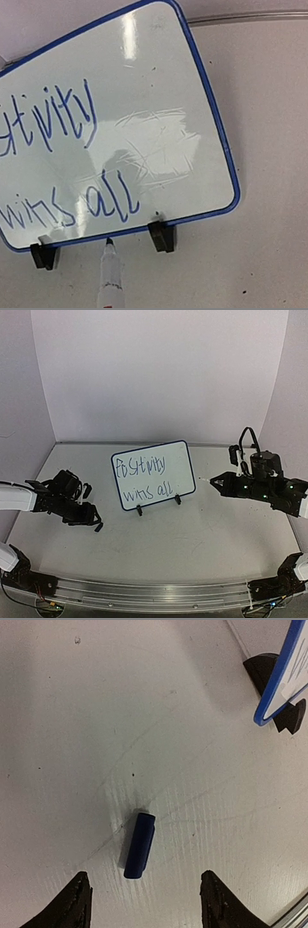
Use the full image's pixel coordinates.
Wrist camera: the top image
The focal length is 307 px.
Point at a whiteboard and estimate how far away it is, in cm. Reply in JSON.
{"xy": [156, 87], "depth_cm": 25.3}
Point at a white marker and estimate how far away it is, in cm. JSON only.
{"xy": [111, 302], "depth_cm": 10.1}
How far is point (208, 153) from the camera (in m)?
0.26
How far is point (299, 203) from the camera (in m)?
0.27
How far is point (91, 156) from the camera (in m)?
0.30
